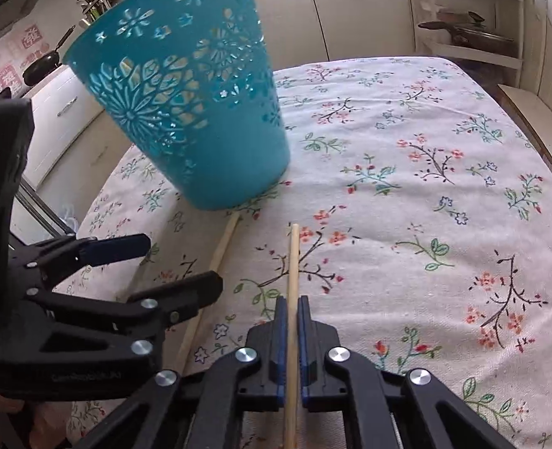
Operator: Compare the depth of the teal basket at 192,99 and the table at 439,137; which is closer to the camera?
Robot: The teal basket is closer to the camera.
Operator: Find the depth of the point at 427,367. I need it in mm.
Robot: Roughly 85 mm.
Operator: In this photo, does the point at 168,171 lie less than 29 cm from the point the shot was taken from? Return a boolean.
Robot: True
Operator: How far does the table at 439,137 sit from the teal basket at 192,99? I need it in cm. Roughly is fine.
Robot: Around 18 cm.
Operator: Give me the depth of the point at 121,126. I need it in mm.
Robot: It's roughly 132 mm from the lens.
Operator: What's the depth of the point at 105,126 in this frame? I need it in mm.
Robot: It's about 1072 mm away.
